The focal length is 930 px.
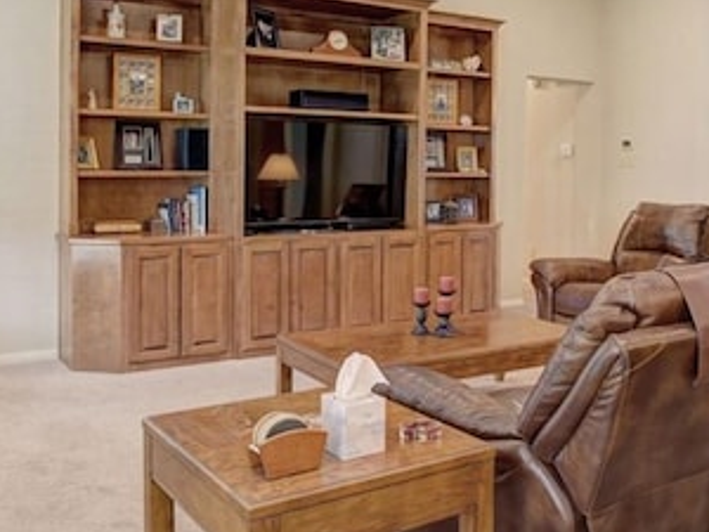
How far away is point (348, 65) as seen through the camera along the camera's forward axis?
6505 millimetres

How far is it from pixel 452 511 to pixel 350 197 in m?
4.65

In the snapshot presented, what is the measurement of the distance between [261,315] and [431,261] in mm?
1367

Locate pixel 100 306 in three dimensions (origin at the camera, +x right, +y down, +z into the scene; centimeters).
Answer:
(-146, 24, 569)

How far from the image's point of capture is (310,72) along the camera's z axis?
6728mm

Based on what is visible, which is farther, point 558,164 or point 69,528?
point 558,164

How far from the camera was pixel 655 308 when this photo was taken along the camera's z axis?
2023 mm

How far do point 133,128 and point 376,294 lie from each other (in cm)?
189

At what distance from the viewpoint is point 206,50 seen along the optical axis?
6181 millimetres

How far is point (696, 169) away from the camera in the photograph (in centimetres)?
739

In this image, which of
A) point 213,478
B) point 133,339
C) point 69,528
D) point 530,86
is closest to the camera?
point 213,478

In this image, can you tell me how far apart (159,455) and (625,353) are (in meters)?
1.17

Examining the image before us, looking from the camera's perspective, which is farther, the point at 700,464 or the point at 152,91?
the point at 152,91

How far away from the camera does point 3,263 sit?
5927mm

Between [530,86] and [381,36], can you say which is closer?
[381,36]

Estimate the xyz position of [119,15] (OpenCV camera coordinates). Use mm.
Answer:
(-1387, -1501, 5938)

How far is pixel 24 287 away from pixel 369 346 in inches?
115

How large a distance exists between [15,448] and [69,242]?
1864mm

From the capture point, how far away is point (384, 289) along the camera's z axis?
6.55 metres

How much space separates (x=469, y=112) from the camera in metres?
7.46

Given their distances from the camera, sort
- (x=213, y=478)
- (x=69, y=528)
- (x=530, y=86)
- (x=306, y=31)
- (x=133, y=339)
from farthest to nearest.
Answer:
(x=530, y=86), (x=306, y=31), (x=133, y=339), (x=69, y=528), (x=213, y=478)

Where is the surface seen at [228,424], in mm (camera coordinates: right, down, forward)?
(-308, 396, 2372)

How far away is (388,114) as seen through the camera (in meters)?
6.67
